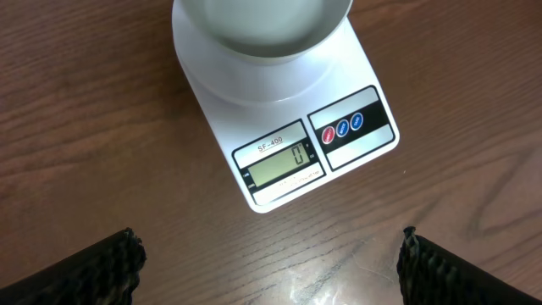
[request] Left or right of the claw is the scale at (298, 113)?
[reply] The scale? right.
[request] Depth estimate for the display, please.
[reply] 0.241 m or so.
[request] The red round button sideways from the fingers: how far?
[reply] From here, 0.049 m right.
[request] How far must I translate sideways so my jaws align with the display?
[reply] Estimate: 0.016 m right.
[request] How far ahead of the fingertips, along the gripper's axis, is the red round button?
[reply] I'd say 0.155 m.
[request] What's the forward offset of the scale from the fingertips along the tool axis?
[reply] 0.159 m more.
